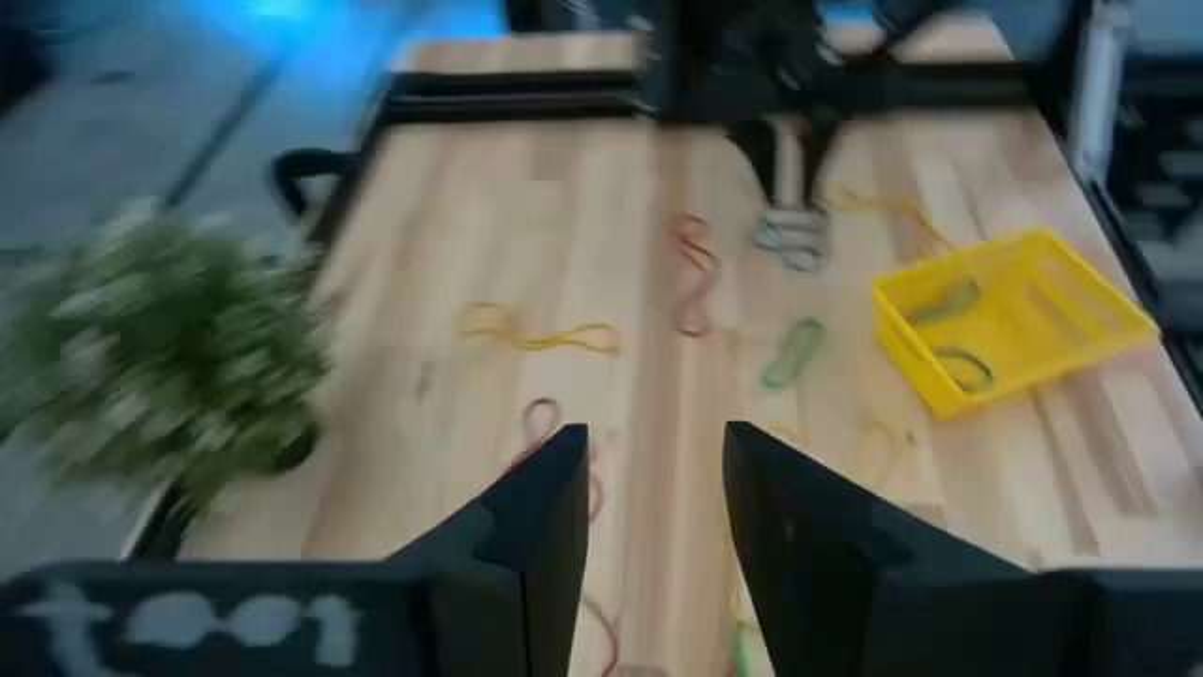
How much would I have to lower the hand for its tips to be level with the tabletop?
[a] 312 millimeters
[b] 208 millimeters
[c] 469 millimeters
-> [a]
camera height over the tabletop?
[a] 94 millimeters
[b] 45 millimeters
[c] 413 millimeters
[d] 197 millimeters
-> [c]
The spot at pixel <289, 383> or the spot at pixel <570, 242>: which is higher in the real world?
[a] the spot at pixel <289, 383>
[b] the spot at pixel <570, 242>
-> [a]
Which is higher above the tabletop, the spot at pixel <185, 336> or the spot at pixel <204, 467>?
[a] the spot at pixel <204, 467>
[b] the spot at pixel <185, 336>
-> [b]
